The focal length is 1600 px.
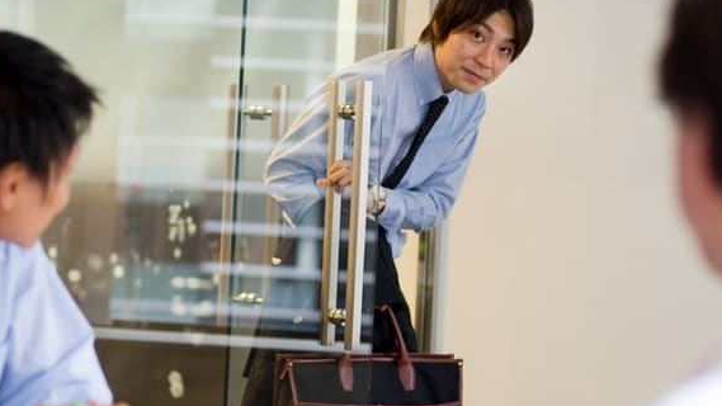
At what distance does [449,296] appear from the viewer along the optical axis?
5702 millimetres

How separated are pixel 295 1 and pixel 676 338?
1927mm

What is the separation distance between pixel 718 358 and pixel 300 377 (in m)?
2.69

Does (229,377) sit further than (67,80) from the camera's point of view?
Yes

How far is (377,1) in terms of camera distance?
427 centimetres

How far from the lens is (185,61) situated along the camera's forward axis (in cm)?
407

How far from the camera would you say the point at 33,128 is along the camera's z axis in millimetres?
2162

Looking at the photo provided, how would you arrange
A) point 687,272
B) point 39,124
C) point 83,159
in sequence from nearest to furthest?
point 39,124, point 83,159, point 687,272

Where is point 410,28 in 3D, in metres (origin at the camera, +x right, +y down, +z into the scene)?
(0.17, -0.62, 5.66)

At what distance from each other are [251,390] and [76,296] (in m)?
0.51

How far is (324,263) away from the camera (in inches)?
161

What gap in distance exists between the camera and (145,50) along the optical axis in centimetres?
403

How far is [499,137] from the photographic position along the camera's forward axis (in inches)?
221

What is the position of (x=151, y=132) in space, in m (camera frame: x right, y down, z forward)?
(-0.53, -0.18, 4.06)

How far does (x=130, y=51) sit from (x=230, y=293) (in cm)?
67

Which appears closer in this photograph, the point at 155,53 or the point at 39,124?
the point at 39,124

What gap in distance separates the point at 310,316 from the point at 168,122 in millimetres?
617

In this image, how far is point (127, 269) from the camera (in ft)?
13.5

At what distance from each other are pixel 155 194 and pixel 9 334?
1.69 m

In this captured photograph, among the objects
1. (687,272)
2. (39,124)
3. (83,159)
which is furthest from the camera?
(687,272)

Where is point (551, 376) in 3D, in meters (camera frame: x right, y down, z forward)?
(0.65, 0.59, 5.51)

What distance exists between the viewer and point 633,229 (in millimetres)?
5386
